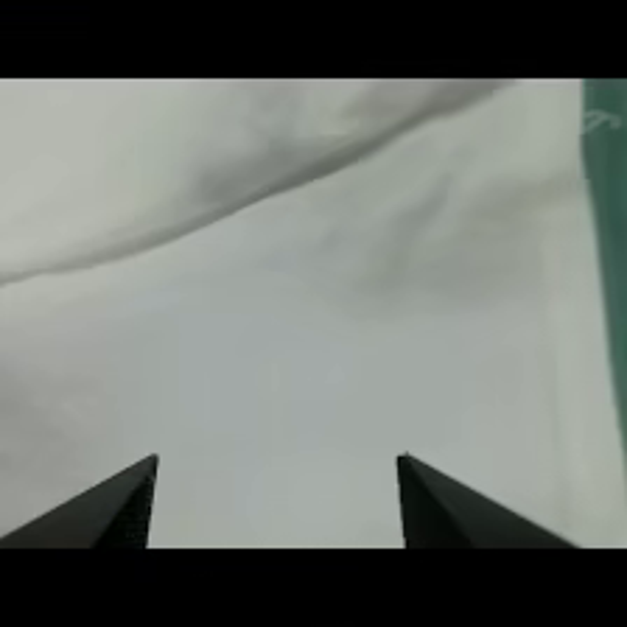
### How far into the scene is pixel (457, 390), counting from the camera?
265 mm

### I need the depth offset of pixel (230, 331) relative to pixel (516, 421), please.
89 mm

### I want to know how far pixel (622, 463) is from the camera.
229 mm

